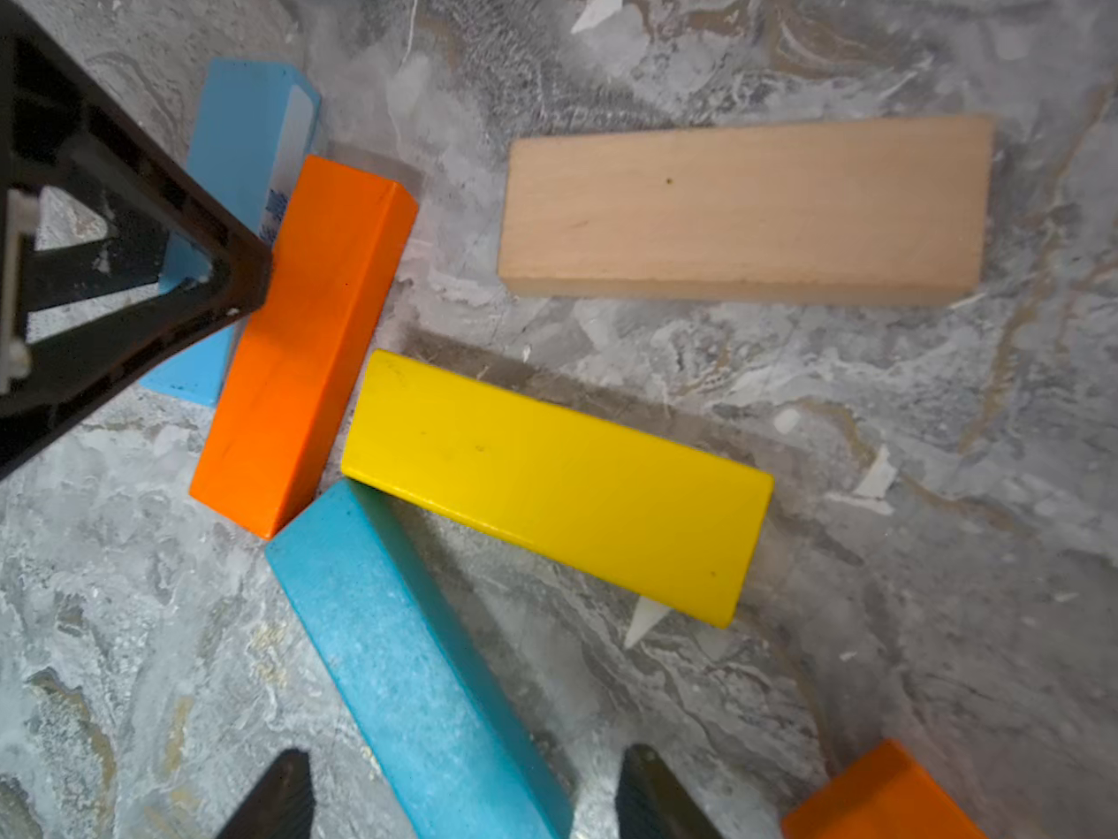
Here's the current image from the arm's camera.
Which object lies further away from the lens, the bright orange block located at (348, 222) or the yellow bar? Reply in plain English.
Of the pair the bright orange block located at (348, 222) and the yellow bar, the one farther out is the bright orange block.
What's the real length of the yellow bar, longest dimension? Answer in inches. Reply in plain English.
The maximum extent of the yellow bar is roughly 3.6 inches.
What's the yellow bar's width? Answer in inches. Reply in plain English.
A gripper closing on the yellow bar needs an opening of about 1.2 inches.
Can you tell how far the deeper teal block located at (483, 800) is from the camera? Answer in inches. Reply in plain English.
The depth of the deeper teal block located at (483, 800) is 5.1 inches.
